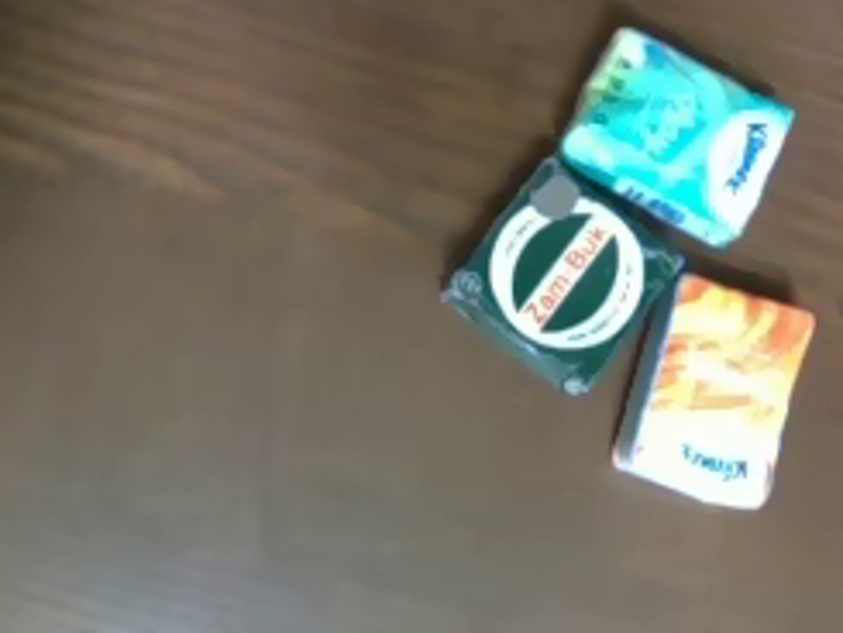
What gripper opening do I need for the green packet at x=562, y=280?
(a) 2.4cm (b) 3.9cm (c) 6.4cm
c
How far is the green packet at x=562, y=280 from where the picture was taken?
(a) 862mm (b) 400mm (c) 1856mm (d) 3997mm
b
